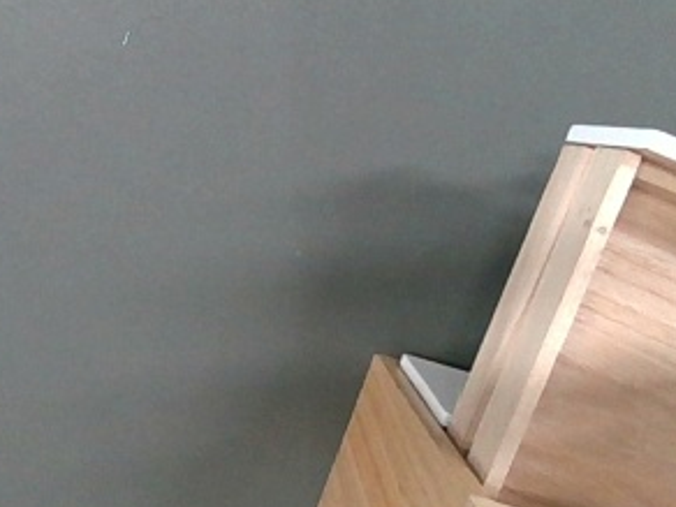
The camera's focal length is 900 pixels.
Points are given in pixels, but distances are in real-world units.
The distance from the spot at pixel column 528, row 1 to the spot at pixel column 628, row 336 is 8.3 in.
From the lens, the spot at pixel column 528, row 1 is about 22.0 in away.
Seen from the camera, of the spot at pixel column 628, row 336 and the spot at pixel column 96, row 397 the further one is the spot at pixel column 96, row 397.
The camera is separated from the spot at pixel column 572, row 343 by 18.9 in.
